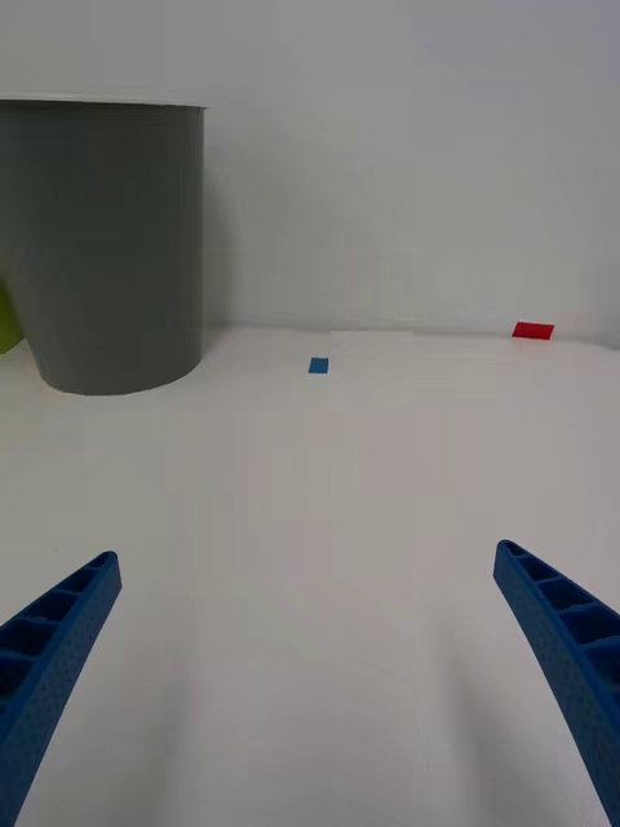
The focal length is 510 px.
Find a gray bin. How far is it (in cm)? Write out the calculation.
Position in the image: (111, 246)
Endpoints: (102, 104), (102, 394)
Apparent size = 394 - 104 = 290 px
True size ≈ 22.5 cm
Distance from the camera = focal length * true size / apparent size = 510 * 22.5 / 290 = 39.6 cm
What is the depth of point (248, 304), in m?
0.59
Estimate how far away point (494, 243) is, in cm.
53.6
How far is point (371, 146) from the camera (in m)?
0.49
